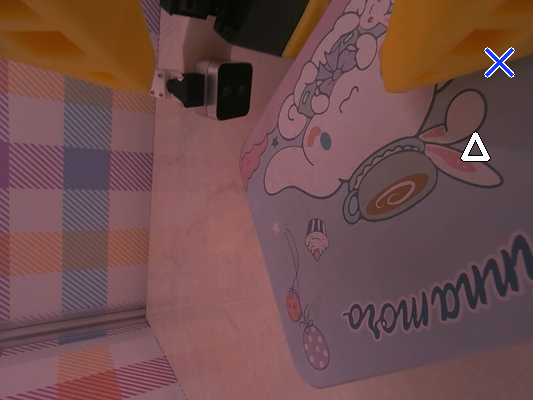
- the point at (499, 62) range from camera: 7.2 cm.
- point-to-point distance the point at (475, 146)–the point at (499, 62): 2.0 cm.
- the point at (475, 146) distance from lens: 8.1 cm.
